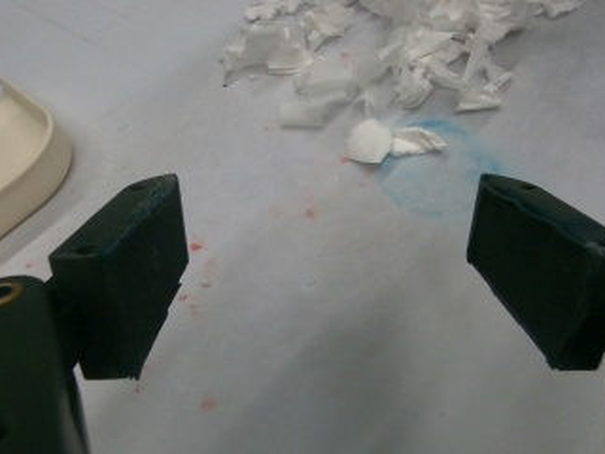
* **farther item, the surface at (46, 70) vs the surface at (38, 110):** surface at (46, 70)
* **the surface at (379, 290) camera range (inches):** 5.3
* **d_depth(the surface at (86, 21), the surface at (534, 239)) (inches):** 7.7
